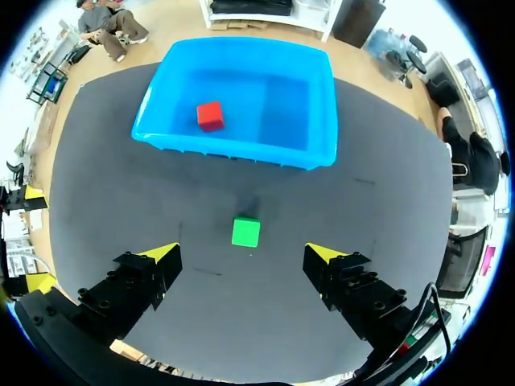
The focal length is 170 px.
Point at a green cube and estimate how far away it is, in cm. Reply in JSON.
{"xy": [245, 228], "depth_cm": 18.9}
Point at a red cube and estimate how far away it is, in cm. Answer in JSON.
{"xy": [210, 118], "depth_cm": 19.8}
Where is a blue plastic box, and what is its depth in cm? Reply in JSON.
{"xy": [272, 86], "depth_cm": 22.9}
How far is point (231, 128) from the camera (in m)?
0.225
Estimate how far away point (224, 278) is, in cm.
21.3
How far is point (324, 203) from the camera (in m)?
0.218
